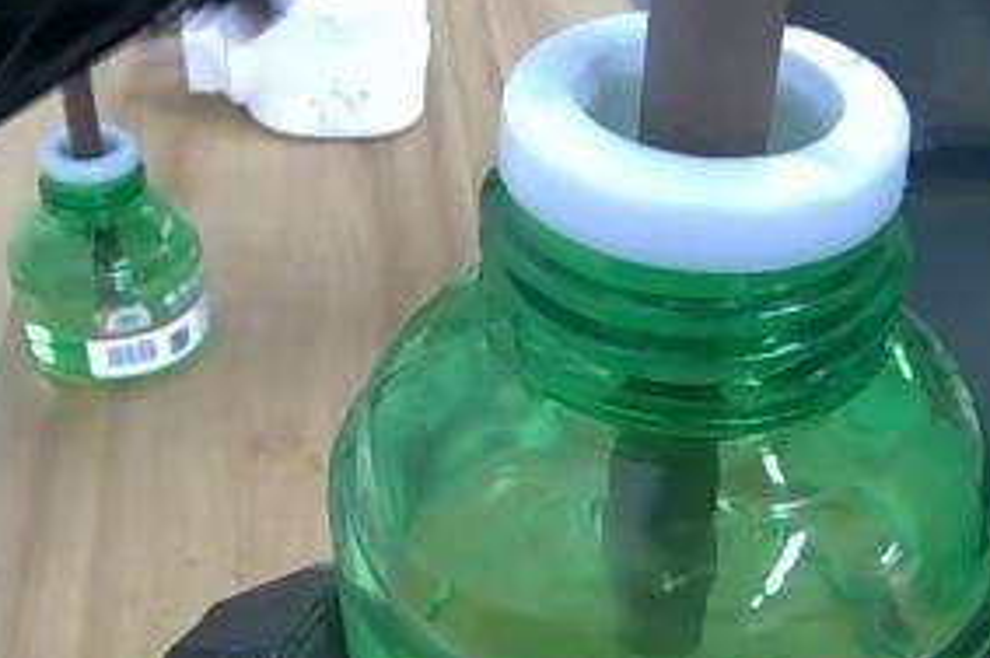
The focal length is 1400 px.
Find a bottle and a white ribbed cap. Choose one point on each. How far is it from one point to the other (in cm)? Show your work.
Bottle: pixel (673, 519), depth ≈ 7.5 cm
White ribbed cap: pixel (785, 208), depth ≈ 6.6 cm
Offset in the image plane ≈ 1.6 cm
Depth offset = 7.5 - 6.6 = 0.9 cm
Total distance = √(offset in the image plane² + depth offset²) = √(1.6² + 0.9²) = 1.8 cm
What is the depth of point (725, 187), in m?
0.07
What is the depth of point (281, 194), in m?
0.39
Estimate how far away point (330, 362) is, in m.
0.33
